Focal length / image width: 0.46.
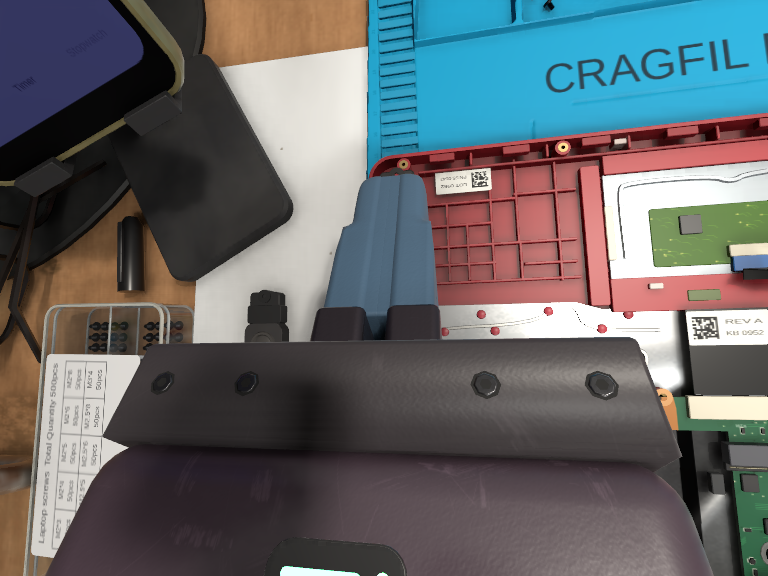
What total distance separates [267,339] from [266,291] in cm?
2.1

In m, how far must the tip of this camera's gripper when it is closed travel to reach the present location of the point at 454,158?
0.042

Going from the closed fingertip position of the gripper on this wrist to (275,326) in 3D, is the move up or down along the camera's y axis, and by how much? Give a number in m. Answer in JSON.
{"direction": "down", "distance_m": 0.040}

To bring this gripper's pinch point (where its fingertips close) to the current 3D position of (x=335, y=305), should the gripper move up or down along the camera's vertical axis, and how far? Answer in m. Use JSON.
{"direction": "down", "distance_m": 0.028}

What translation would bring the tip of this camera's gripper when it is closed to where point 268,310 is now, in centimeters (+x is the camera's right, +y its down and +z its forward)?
(-5.7, 3.4, 3.6)

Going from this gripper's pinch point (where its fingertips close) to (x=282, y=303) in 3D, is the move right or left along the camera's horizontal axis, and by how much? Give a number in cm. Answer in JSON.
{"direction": "left", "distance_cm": 5.1}

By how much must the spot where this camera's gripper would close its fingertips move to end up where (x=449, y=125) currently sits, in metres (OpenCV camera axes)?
(0.023, -0.047, 0.031)

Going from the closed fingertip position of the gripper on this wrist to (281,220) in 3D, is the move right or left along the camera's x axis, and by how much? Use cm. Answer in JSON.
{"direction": "left", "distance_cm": 5.2}

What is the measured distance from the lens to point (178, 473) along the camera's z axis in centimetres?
6.0

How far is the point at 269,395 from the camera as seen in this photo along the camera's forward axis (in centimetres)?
6.7

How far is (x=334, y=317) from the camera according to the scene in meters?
0.082

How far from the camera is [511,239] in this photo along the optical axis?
5.83 inches

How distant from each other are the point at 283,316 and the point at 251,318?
1.4 cm

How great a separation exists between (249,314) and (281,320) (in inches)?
0.60

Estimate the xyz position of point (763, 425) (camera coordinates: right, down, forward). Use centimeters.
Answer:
(12.6, 4.5, 12.2)

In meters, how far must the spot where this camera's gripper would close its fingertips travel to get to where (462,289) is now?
0.041

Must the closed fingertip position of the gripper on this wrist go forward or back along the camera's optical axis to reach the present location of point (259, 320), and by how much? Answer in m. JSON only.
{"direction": "forward", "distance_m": 0.036}

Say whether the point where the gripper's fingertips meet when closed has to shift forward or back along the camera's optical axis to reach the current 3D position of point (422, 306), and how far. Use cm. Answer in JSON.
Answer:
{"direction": "back", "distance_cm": 4.9}

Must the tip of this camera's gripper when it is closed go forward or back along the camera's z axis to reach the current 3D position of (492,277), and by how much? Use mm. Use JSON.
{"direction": "forward", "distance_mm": 19}

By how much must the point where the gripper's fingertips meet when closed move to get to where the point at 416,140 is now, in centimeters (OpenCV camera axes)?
(0.9, -4.1, 3.3)
